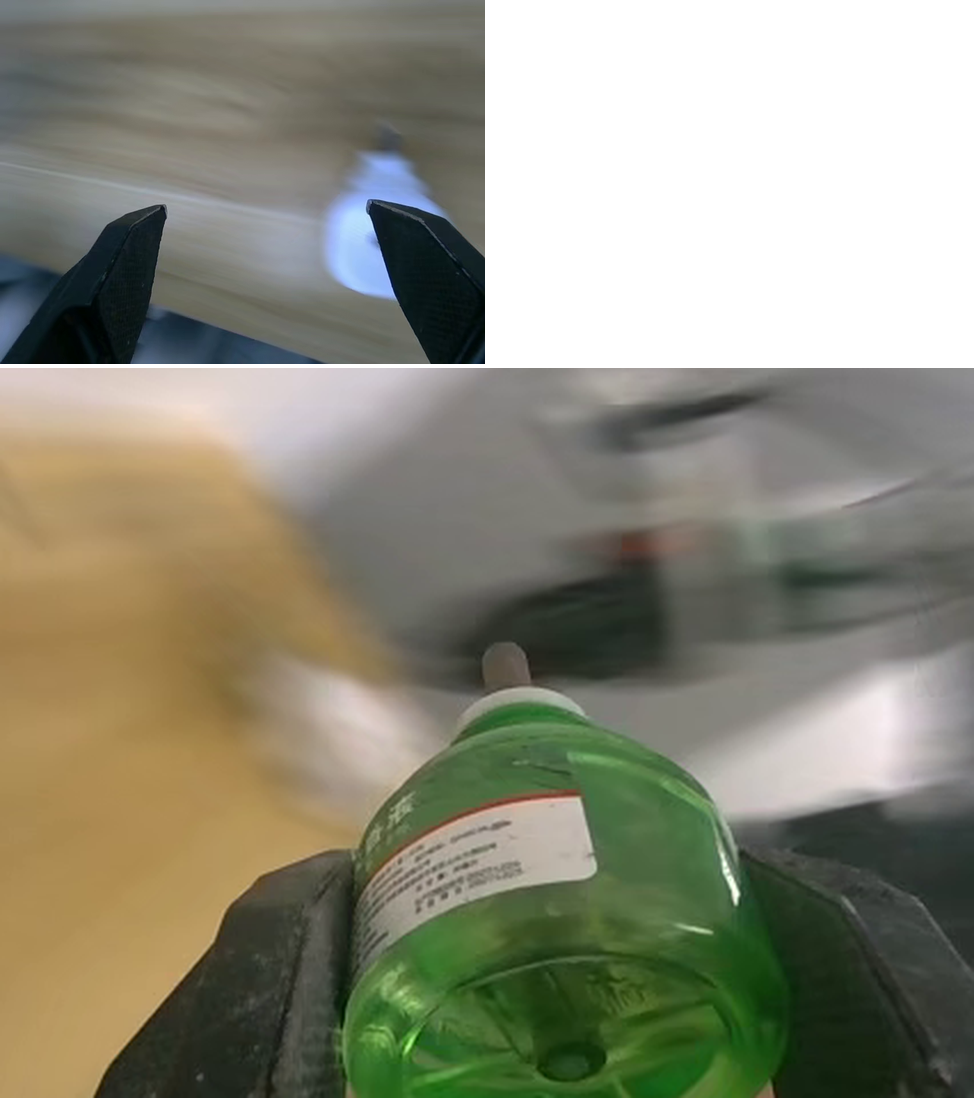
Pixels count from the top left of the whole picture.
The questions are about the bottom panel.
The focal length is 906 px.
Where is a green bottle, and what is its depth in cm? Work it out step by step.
Pixel: (549, 956)
Endpoints: (355, 915), (771, 947)
Span in pixels = √((771 − 355)² + (947 − 915)²) = 417 px
Physical span ≈ 3.8 cm
Depth = focal length × physical span ÷ span in pixels = 906 × 3.8 ÷ 417 = 8.3 cm
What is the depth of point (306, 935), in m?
0.077
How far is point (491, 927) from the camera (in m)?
0.075
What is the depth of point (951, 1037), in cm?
6.1
